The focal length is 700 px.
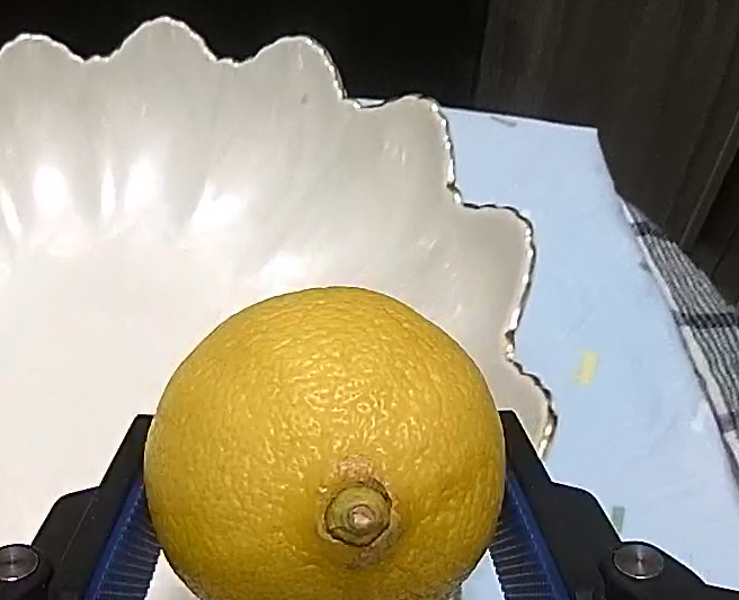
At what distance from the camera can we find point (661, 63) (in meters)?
0.66

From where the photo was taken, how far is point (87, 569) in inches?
2.93

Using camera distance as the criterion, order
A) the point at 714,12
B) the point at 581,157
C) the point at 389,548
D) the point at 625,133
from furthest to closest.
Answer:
the point at 625,133
the point at 714,12
the point at 581,157
the point at 389,548

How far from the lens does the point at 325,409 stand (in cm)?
7.8

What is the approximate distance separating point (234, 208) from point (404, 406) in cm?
21.1

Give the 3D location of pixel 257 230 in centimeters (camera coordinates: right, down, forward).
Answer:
(-4.5, -2.8, 27.3)

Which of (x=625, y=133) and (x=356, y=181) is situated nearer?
(x=356, y=181)

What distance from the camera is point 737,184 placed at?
75.8 centimetres

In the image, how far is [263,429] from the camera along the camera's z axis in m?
0.08

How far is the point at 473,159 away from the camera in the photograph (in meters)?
0.32

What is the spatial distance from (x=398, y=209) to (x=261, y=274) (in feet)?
0.20

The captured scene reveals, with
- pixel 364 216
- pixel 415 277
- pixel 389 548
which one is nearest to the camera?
pixel 389 548

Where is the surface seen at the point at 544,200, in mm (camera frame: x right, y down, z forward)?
(80, -44, 305)

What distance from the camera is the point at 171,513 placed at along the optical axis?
8.4cm

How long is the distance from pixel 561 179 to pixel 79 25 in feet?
1.81

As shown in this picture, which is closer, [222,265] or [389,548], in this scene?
[389,548]

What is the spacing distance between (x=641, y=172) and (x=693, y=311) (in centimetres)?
55.4

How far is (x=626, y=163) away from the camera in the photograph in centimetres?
76.7

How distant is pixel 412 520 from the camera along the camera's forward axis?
7.7cm

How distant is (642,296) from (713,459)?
76 mm

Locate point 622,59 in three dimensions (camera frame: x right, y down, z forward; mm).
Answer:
(269, -246, 661)

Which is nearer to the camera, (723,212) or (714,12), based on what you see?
(714,12)

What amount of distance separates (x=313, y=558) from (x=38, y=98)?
260 mm
